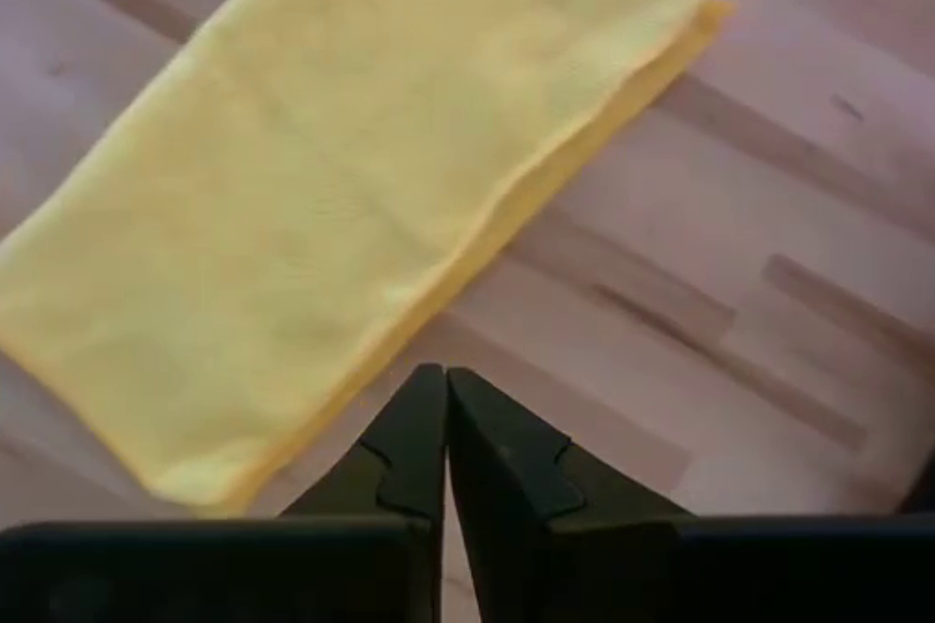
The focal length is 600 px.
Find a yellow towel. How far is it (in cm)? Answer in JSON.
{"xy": [394, 95], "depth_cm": 24.0}
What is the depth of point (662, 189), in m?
0.238
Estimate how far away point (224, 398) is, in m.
0.247
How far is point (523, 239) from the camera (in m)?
0.241
